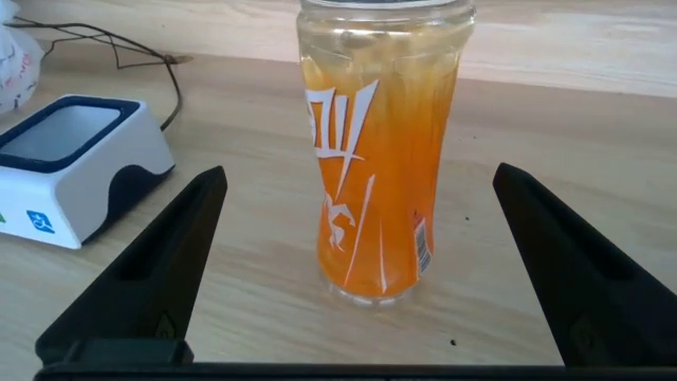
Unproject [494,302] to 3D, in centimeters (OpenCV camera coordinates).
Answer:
(9.1, 6.6, 20.3)

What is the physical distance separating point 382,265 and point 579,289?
101 mm

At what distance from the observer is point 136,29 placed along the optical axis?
0.64 metres

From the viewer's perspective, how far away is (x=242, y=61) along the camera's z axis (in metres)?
0.57

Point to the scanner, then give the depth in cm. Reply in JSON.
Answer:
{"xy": [74, 163], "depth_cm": 23.3}

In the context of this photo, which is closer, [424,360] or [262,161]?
[424,360]

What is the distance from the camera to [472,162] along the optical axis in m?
0.31

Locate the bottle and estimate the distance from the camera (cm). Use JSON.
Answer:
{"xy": [381, 158], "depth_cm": 13.4}

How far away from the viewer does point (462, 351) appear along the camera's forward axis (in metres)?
0.18

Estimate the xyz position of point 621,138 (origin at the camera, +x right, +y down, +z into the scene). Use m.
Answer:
(0.276, -0.050, 0.337)

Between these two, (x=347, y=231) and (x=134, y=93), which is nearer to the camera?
(x=347, y=231)

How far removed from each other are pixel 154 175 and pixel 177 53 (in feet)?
1.40

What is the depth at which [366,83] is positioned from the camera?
0.11m

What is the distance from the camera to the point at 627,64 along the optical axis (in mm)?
396

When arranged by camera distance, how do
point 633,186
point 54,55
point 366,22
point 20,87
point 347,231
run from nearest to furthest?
point 366,22, point 347,231, point 633,186, point 20,87, point 54,55

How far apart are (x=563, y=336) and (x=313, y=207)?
0.21m

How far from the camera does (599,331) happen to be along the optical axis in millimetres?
72

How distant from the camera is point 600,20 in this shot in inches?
15.04

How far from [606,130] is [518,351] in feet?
0.93
